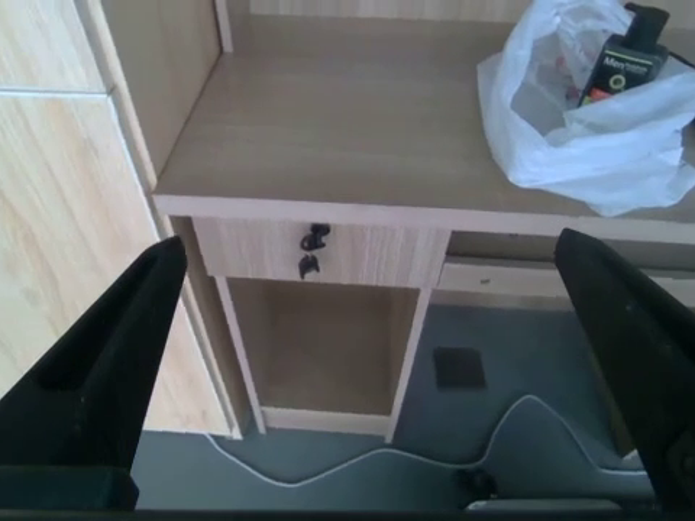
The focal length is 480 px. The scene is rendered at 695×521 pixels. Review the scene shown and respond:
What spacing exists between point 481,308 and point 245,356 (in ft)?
2.20

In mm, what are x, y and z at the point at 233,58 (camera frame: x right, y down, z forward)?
(-162, -286, 671)

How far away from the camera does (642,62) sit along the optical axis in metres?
0.52

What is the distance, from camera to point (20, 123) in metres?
0.42

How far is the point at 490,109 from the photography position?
502 millimetres

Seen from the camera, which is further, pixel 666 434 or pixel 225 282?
pixel 225 282

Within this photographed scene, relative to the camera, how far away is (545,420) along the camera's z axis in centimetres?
104.2

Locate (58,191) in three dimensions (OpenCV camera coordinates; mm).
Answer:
(-302, -72, 480)

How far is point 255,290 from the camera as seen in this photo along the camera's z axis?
31.59 inches

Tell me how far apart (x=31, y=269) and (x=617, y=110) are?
69.9cm

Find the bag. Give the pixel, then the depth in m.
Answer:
[600, 116], 0.496 m

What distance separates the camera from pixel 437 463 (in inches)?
38.46

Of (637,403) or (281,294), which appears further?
(281,294)

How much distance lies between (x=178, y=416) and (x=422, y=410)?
513 mm

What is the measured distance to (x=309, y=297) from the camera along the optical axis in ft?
3.60

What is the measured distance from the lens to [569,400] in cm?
107.3

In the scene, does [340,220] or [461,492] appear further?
[461,492]

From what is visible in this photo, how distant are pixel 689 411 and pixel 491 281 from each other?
51.0 cm
